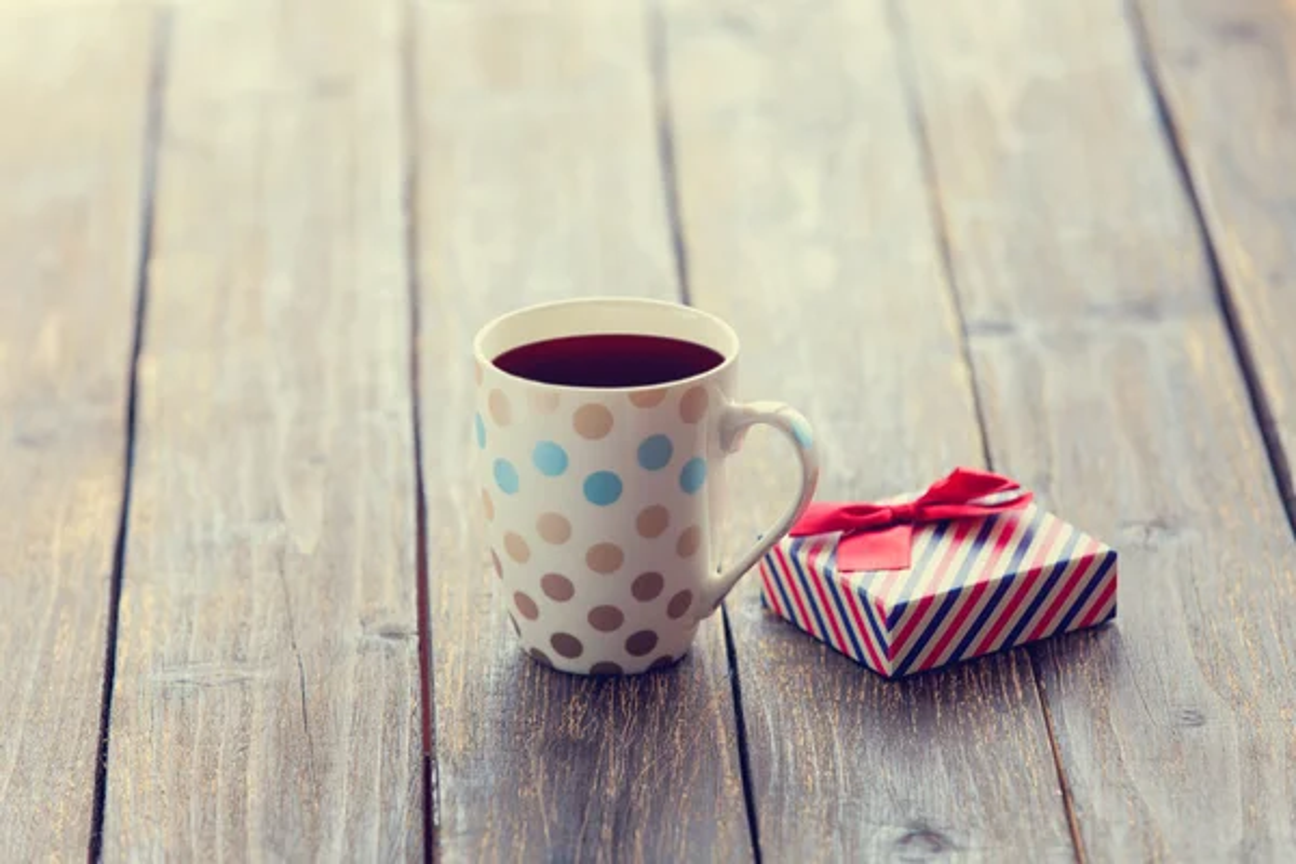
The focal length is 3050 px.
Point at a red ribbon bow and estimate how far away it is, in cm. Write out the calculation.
Pixel: (899, 519)
Edges: (793, 536), (1020, 487)
Span in pixels = √((1020 - 793)² + (536 - 487)²) = 232 px
Real span ≈ 7.8 cm
Depth = focal length × real span / span in pixels = 3050 × 7.8 / 232 = 102.5 cm
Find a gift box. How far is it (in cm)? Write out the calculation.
Pixel: (938, 573)
Edges: (761, 582), (1115, 569)
Span in pixels = √((1115 - 761)² + (582 - 569)²) = 354 px
Real span ≈ 11.8 cm
Depth = focal length × real span / span in pixels = 3050 × 11.8 / 354 = 101.7 cm
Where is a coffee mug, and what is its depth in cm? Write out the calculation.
Pixel: (616, 476)
Edges: (616, 299), (616, 670)
Span in pixels = 670 - 299 = 371 px
Real span ≈ 12.0 cm
Depth = focal length × real span / span in pixels = 3050 × 12.0 / 371 = 98.7 cm
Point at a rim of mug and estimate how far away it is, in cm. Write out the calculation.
Pixel: (616, 303)
Edges: (474, 342), (739, 342)
Span in pixels = 739 - 474 = 265 px
Real span ≈ 8.6 cm
Depth = focal length × real span / span in pixels = 3050 × 8.6 / 265 = 99.0 cm
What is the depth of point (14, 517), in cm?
115.4
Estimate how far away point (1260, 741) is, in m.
0.968
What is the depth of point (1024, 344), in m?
1.290
